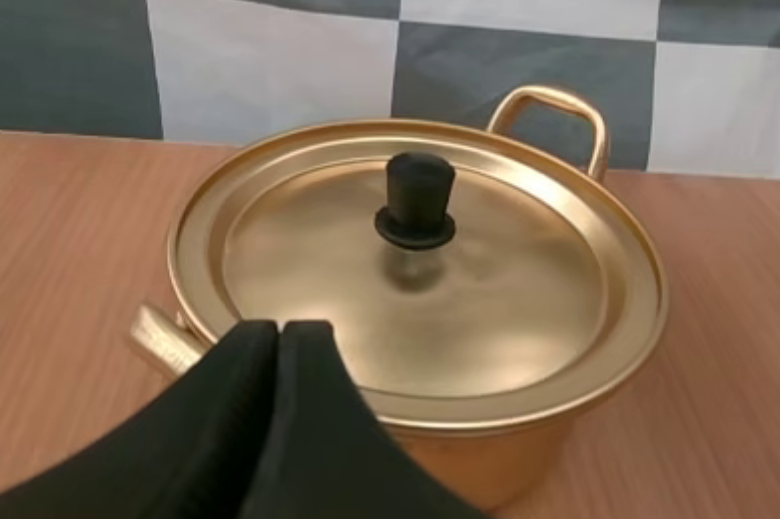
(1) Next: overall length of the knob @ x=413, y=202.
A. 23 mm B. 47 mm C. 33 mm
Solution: C. 33 mm
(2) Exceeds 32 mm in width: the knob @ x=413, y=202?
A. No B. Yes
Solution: A. No
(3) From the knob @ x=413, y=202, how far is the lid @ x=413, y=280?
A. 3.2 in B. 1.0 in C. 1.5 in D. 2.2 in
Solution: B. 1.0 in
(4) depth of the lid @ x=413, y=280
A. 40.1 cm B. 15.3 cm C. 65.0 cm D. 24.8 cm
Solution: D. 24.8 cm
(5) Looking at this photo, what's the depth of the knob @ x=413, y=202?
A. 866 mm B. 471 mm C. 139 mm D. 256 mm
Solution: D. 256 mm
